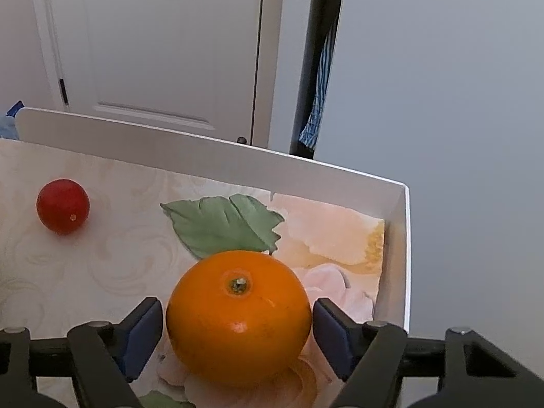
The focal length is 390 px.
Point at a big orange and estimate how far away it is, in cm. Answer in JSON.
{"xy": [239, 317], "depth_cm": 11.7}
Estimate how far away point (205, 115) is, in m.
1.258
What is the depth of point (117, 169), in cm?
24.4
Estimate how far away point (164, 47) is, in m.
1.113
